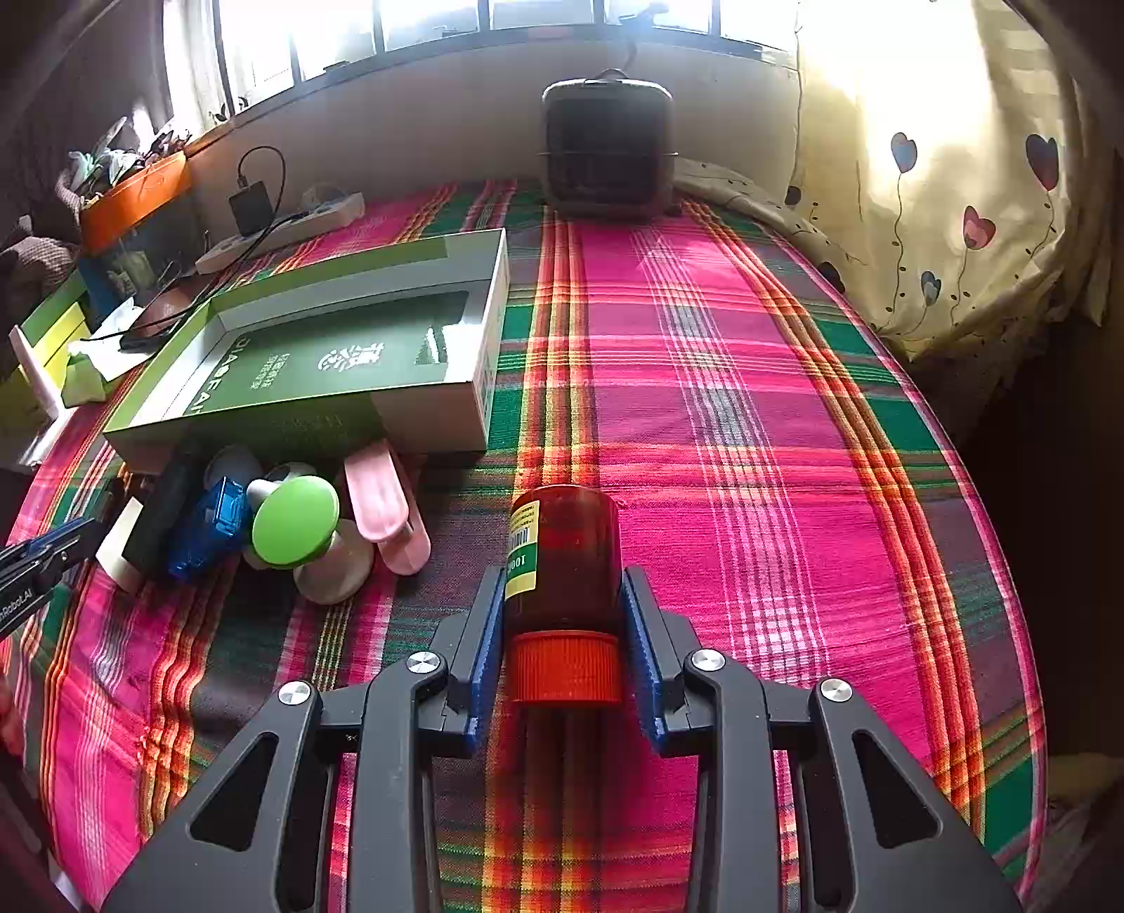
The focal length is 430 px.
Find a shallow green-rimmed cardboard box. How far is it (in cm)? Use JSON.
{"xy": [314, 362], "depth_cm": 21.3}
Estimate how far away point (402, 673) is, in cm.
7.4
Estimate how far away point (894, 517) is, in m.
0.137
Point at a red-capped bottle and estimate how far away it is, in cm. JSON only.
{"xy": [563, 626], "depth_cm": 9.4}
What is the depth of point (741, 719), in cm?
6.0
